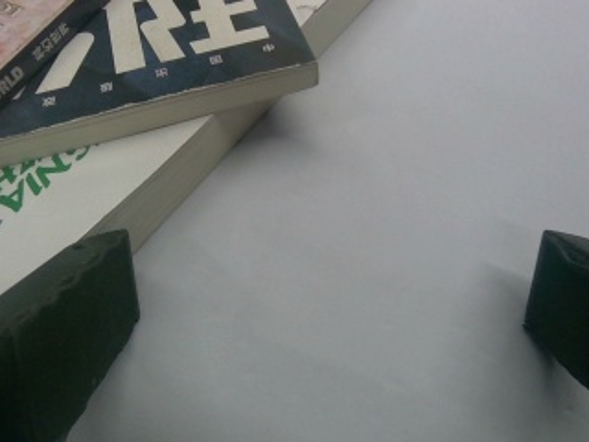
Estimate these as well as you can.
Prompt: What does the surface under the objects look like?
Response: Smooth, plain and pale grey

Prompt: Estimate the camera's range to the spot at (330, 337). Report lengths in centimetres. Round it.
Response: 9

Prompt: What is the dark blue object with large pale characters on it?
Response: It is a book.

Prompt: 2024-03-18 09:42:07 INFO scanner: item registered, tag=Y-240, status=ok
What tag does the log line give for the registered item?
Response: The tag in the log line is Y-240.

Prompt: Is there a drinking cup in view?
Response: No, there is no drinking cup in view.

